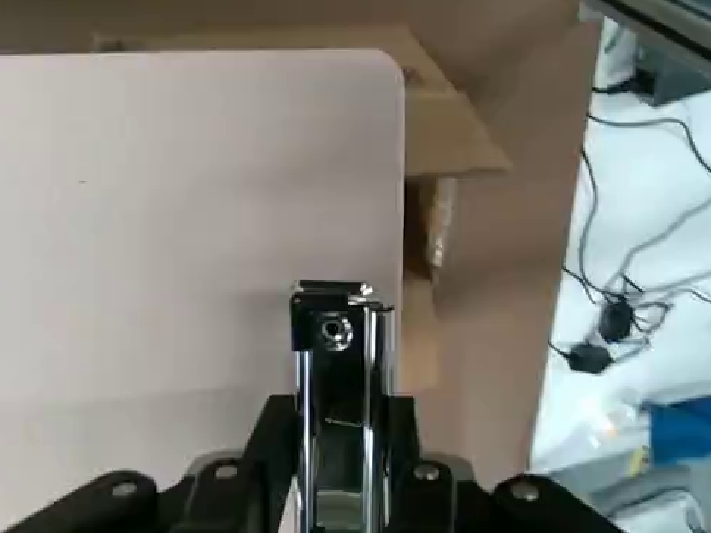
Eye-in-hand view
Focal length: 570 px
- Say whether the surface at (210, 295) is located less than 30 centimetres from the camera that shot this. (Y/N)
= Y
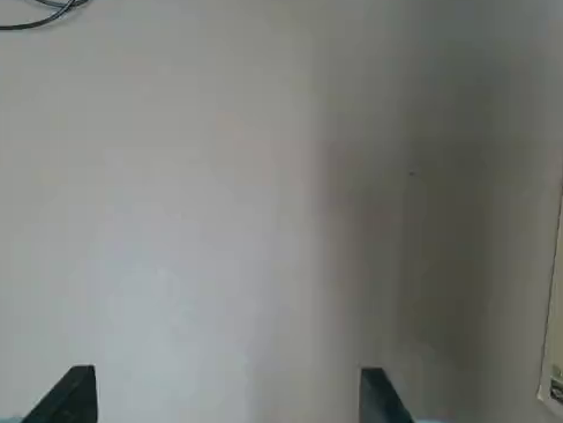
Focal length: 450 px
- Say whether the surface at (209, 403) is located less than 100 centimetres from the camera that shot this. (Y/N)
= Y
